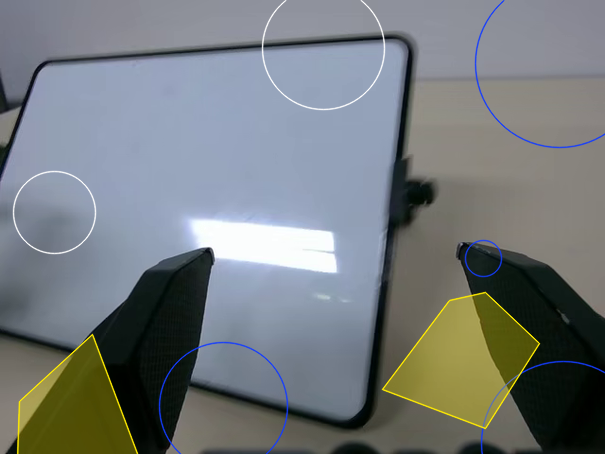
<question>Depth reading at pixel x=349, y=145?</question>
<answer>About 19.9 centimetres.</answer>
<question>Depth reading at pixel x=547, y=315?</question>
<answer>Around 6.8 centimetres.</answer>
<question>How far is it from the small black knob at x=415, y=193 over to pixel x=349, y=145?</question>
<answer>Somewhere around 4.3 centimetres.</answer>
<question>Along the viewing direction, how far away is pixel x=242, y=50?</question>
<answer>I'd say 23.1 centimetres.</answer>
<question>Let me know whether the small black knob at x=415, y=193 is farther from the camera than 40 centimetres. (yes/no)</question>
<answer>No</answer>
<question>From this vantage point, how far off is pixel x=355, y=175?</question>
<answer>Depth: 19.4 centimetres.</answer>
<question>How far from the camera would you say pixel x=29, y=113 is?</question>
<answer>It's about 27.1 centimetres away.</answer>
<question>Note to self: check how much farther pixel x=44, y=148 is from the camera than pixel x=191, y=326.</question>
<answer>Pixel x=44, y=148 is farther by 17.2 centimetres.</answer>
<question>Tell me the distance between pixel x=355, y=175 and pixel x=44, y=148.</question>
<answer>I'd say 21.8 centimetres.</answer>
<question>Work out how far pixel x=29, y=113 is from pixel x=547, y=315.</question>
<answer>Around 33.2 centimetres.</answer>
